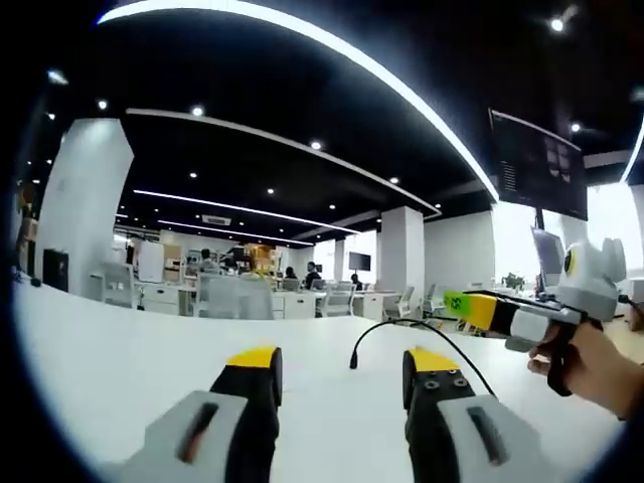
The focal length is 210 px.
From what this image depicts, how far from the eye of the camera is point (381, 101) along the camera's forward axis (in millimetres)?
1985

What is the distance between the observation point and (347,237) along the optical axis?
561.7 cm

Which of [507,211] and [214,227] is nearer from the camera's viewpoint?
[507,211]

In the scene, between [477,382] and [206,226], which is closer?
[477,382]

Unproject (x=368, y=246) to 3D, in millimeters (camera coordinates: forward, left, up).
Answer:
(5580, -814, 56)

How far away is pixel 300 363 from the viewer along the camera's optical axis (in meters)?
0.448

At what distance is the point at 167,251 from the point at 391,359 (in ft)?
9.508

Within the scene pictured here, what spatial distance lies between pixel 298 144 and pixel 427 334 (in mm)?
2643

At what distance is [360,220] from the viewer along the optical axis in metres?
5.611

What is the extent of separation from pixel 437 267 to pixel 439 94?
4.127 meters

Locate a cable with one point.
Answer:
(397, 322)

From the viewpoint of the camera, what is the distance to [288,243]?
5.755 meters

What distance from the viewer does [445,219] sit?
4858 mm

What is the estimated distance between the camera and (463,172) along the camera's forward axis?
310.8 cm

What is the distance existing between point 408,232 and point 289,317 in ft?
9.697

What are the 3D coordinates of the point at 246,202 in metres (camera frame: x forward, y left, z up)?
(4.778, 2.248, 1.110)

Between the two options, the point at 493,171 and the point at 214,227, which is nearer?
the point at 493,171

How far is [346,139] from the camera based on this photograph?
274.3 centimetres
